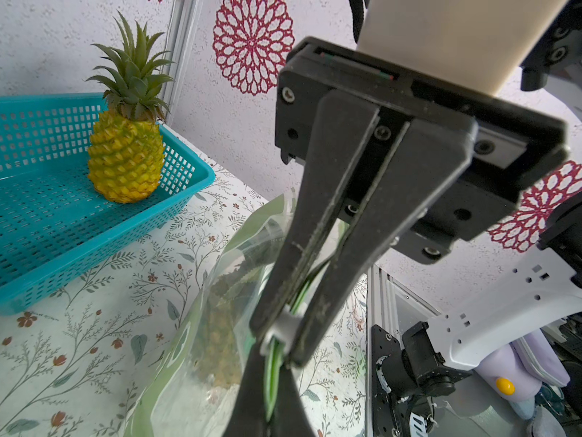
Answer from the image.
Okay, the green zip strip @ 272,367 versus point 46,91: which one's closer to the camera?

green zip strip @ 272,367

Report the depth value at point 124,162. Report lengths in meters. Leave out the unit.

0.361

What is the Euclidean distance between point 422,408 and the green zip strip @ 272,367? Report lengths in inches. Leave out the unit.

19.6

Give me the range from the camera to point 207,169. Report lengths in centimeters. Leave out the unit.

44.5

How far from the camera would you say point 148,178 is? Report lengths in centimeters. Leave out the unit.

40.4

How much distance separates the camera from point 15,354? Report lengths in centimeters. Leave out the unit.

23.4

